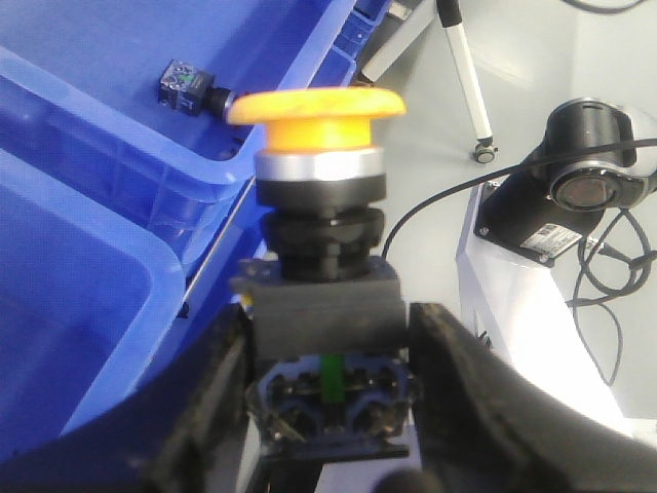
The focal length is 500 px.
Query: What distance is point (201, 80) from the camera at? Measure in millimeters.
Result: Close to 486 mm.
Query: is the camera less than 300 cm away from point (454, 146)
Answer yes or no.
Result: Yes
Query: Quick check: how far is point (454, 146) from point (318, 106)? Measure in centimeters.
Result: My estimate is 175.8 cm.
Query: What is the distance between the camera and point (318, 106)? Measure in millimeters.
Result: Estimated at 95 mm.
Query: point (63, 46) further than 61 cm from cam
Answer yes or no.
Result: No
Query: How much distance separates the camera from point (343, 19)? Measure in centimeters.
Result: 38.5 cm or so.
